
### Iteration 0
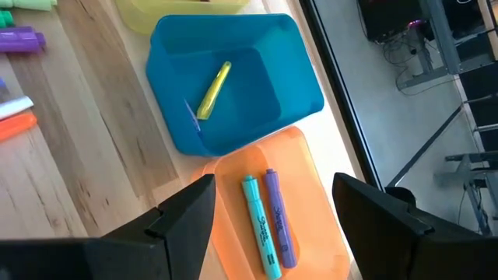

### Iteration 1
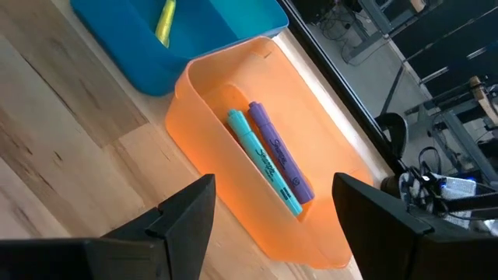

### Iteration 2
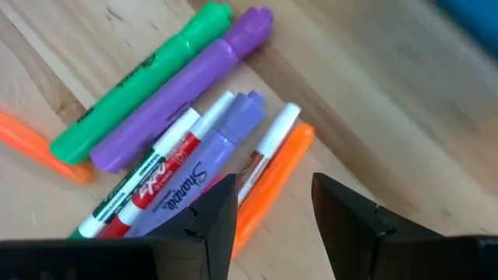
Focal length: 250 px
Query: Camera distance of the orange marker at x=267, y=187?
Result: 13.4 centimeters.
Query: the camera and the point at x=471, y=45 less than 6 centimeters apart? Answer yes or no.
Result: No.
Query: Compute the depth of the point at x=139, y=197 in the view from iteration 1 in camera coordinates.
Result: 18.3 centimeters.
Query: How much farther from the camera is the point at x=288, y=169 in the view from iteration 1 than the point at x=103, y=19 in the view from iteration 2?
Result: 11.3 centimeters.
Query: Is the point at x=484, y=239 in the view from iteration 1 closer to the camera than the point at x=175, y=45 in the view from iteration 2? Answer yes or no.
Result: Yes.
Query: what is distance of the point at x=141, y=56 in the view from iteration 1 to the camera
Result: 18.7 centimeters.
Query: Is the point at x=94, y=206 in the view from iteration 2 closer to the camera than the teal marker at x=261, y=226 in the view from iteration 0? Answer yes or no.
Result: Yes.
